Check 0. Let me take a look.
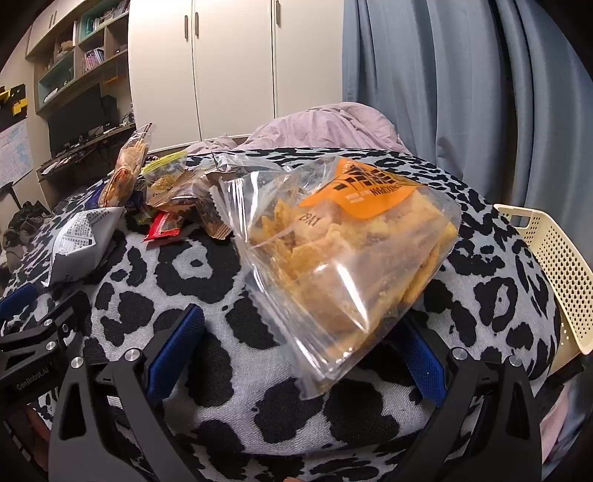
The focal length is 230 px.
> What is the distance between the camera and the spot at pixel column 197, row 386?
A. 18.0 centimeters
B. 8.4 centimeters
B.
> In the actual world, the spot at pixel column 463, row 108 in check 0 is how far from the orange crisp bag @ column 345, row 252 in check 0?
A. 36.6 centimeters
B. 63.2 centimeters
B.
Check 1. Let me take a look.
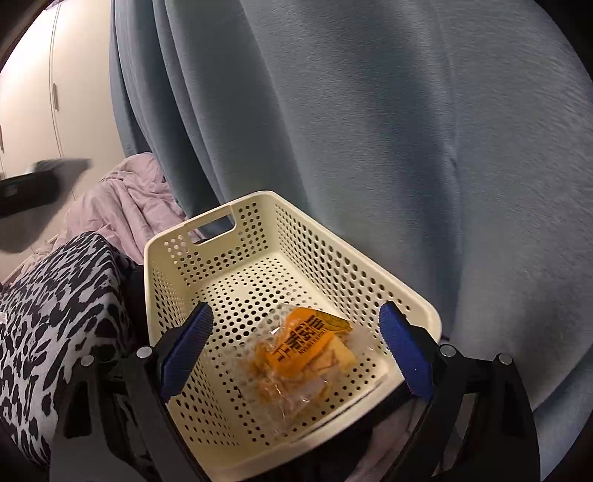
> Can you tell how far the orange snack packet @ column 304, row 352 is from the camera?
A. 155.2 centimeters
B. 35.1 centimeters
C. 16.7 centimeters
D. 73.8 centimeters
C.
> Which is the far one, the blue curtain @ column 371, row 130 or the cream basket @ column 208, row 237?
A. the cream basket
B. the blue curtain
A.
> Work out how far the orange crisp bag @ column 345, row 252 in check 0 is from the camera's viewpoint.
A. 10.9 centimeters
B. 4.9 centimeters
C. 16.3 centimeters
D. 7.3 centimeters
D.
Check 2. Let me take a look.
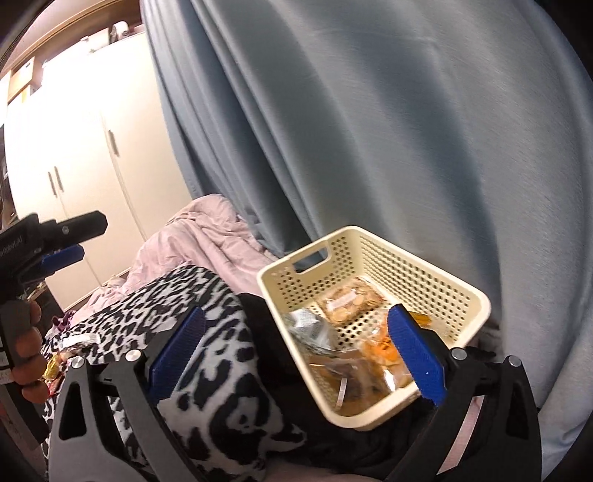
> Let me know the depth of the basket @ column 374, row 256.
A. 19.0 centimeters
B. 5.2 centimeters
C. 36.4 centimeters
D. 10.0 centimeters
C.
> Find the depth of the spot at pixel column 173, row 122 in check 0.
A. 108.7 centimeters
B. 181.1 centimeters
A.
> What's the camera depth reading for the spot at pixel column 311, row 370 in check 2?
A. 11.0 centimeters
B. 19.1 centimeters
B.
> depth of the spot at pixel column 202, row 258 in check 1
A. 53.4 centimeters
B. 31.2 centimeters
B.
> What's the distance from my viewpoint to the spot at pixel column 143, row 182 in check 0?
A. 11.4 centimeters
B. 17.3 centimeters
B.
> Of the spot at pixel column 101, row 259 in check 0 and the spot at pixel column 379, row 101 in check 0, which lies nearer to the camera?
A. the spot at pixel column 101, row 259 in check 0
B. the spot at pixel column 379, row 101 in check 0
A.
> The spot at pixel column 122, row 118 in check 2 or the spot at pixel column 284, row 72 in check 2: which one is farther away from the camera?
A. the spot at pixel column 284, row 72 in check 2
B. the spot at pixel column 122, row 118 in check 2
B.
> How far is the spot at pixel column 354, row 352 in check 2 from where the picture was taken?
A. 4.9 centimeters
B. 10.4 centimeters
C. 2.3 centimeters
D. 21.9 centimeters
D.
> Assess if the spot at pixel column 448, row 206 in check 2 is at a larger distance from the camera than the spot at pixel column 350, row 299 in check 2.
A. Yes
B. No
B.
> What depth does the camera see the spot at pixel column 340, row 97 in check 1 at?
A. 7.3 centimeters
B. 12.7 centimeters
B.
